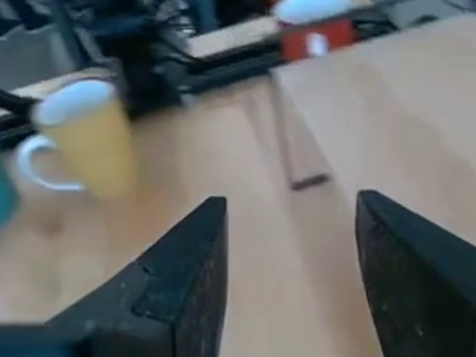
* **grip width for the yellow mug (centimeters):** 10.8
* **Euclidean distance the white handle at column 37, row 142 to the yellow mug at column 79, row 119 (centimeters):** 5.4
